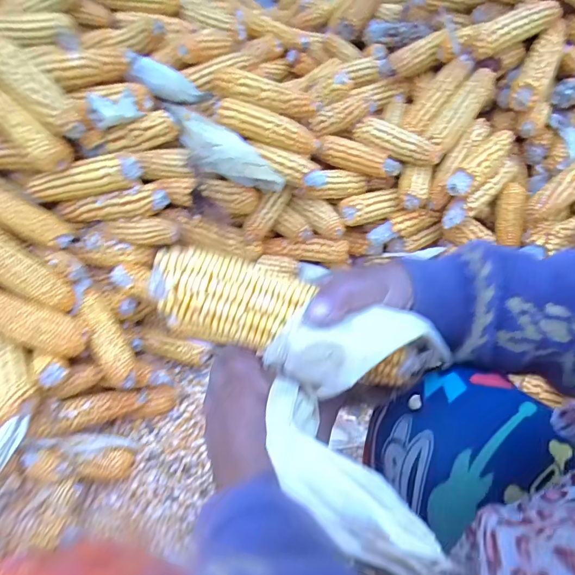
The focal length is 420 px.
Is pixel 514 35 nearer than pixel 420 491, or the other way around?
pixel 420 491

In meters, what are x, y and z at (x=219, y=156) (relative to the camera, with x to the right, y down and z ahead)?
(-0.097, -0.187, 0.595)

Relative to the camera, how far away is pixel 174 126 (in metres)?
0.64

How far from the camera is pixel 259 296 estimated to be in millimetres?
255

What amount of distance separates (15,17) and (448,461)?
83.7 cm

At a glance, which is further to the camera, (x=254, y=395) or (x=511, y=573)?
(x=254, y=395)

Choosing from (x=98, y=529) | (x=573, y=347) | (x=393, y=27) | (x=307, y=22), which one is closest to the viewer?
(x=573, y=347)

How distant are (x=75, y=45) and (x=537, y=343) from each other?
834 mm

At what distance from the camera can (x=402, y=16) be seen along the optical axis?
0.85 m

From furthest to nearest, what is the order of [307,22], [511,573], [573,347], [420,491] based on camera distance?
1. [307,22]
2. [573,347]
3. [420,491]
4. [511,573]

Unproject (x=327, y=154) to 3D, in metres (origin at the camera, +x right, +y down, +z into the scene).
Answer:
(0.072, -0.235, 0.737)

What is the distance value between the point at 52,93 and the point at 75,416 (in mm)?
446

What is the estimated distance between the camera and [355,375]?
0.23 metres

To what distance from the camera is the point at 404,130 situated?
714 mm

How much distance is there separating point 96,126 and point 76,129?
37mm

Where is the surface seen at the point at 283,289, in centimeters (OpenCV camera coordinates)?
(-0.3, 0.1, 26.0)

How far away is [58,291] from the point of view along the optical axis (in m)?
0.59

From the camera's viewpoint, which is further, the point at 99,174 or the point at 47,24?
the point at 47,24

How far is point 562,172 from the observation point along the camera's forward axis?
66.9 cm

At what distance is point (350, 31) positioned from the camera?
924 mm

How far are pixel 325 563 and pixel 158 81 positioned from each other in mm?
664

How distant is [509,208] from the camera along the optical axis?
0.72m

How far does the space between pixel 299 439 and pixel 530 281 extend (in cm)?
20.2
